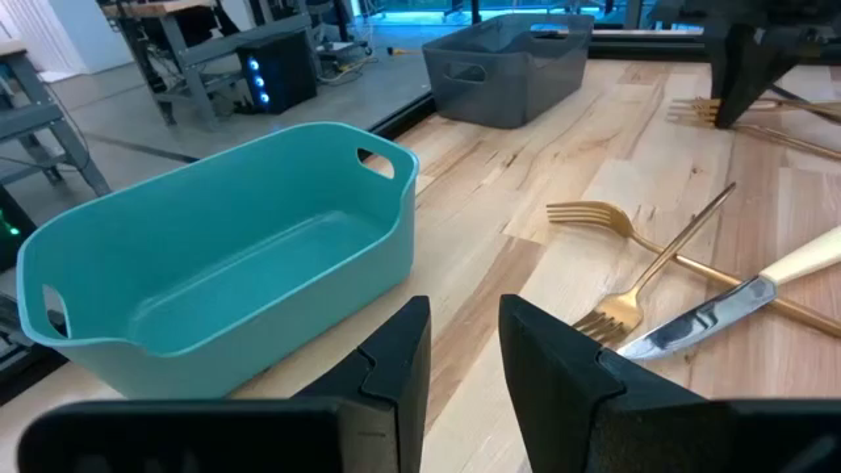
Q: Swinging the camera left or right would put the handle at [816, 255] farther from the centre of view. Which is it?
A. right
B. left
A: B
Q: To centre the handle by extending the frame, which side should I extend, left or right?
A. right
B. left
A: A
